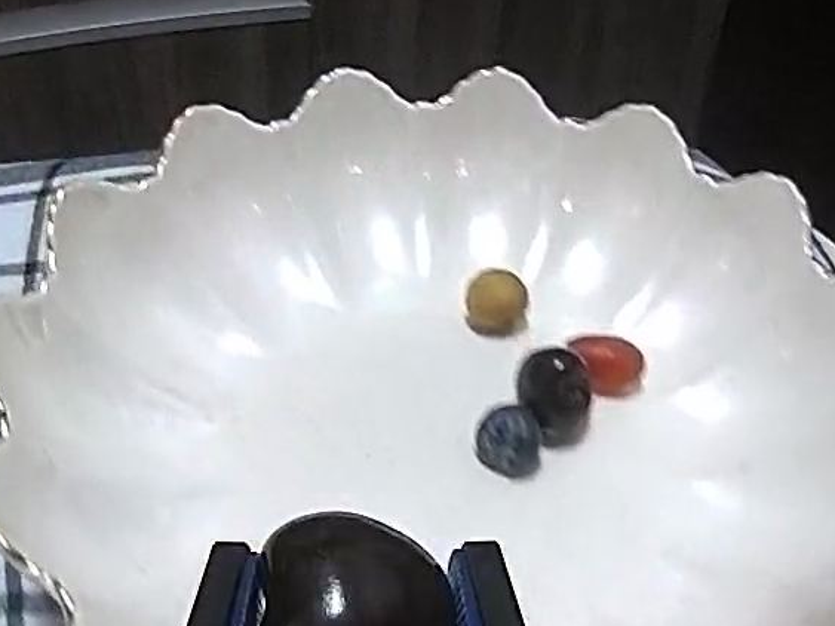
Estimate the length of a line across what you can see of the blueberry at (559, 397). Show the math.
Real span ≈ 3.2 cm
Edge pixels: (537, 352), (579, 437)
Apparent span = √((579 - 537)² + (437 - 352)²) = 95 px
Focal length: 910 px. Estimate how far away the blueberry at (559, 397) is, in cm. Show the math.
Depth = focal length · real span / apparent span = 910 · 3.2 / 95 = 30.7 cm
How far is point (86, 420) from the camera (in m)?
0.269
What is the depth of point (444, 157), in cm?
35.5
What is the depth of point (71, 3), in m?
0.681
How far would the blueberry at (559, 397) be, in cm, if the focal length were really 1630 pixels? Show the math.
Depth = focal length · real span / apparent span = 1630 · 3.2 / 95 = 54.9 cm
